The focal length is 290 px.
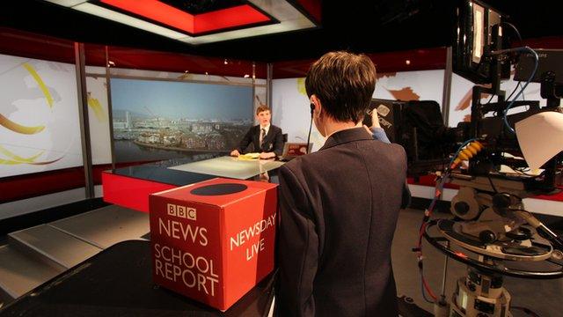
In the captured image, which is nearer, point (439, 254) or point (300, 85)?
point (439, 254)

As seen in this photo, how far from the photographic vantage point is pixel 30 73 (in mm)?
3523

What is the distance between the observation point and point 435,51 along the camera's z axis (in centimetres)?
440

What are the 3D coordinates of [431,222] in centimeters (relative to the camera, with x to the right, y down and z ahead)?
(84, 36, 164)

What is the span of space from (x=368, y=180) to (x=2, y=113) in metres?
4.24

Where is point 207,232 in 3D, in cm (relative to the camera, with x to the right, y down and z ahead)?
(-16, 16, 64)

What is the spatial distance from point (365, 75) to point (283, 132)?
17.2 feet

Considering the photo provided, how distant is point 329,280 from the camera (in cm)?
86

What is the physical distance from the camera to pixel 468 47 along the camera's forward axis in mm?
1307

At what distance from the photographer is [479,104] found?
4.41 ft

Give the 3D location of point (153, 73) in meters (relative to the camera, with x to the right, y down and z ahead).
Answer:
(-2.04, -1.35, 4.68)

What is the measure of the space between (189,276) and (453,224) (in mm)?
1358

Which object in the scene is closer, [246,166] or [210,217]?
[210,217]

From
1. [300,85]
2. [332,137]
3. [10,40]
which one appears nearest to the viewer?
[332,137]

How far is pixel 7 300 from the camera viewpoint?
218cm

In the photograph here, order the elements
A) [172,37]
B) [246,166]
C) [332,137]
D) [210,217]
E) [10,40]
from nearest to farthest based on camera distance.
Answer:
[210,217] < [332,137] < [246,166] < [10,40] < [172,37]

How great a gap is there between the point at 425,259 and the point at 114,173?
9.91 ft

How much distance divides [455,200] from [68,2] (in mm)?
3769

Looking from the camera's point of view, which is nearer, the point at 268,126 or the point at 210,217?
the point at 210,217

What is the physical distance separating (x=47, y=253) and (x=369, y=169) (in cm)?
281

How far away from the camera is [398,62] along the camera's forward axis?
4.71m

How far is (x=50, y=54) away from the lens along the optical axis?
3688 mm

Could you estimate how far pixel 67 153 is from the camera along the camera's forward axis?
398 cm
